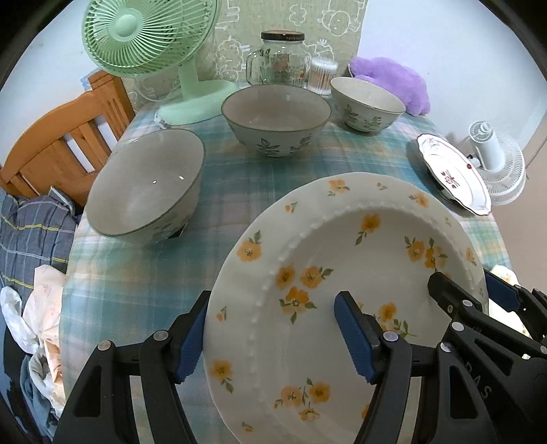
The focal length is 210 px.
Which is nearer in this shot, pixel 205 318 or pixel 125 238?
pixel 205 318

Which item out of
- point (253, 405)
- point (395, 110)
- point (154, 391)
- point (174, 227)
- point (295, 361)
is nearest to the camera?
point (154, 391)

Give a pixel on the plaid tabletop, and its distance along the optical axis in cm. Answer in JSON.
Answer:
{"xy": [239, 191], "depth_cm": 22.9}

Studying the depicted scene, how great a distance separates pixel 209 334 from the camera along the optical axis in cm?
8.8

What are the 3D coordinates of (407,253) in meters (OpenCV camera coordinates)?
(0.091, 0.010, 0.125)

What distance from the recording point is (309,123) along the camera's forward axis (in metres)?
0.235

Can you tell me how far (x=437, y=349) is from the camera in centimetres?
6.2

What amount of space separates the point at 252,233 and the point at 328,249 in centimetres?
4.4

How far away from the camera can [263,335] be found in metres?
0.096

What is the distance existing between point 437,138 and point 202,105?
43.4 cm

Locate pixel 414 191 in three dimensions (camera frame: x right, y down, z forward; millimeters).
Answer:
(94, -32, 117)

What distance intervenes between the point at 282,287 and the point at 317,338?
4.3 cm

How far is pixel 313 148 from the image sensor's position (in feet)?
0.883

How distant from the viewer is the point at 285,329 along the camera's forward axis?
0.110 m

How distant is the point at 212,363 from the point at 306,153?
0.845ft

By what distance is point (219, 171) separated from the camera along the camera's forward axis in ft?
0.796

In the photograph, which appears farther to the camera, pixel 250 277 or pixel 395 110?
pixel 395 110

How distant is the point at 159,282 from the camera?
17.8 cm
